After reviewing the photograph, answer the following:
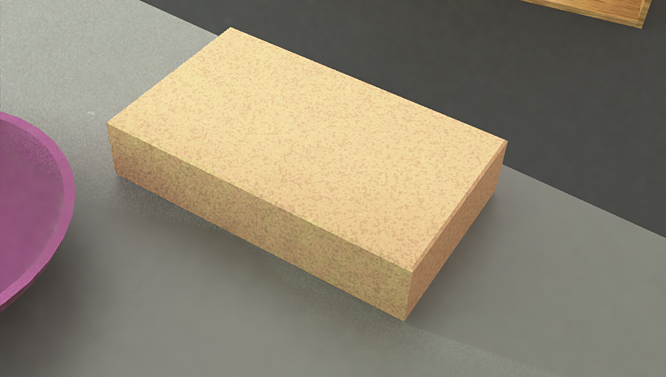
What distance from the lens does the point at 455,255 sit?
0.837 feet

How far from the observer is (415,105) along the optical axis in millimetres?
269

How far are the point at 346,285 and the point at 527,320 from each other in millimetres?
52

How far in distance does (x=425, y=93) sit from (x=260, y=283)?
63.78 inches

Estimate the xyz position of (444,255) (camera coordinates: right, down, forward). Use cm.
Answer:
(3.2, 2.0, 24.7)

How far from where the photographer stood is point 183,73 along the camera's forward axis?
0.275 metres

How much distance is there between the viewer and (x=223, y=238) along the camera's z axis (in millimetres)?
256

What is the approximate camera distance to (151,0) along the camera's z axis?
2.037 meters

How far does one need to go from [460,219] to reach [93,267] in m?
0.107

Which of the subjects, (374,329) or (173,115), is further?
(173,115)

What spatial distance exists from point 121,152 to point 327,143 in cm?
6.5

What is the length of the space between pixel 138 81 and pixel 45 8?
0.063 meters

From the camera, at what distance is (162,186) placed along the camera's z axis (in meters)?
0.261

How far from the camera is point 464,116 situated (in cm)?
178.1

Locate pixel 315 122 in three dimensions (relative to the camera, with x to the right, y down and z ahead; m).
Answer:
(-0.005, -0.020, 0.261)

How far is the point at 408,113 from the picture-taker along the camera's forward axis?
0.873 ft

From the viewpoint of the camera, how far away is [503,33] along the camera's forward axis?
200.9 cm

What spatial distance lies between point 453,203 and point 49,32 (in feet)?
0.589

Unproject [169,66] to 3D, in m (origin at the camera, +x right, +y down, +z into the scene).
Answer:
(-0.061, -0.045, 0.315)

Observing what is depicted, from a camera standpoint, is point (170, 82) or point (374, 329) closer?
point (374, 329)
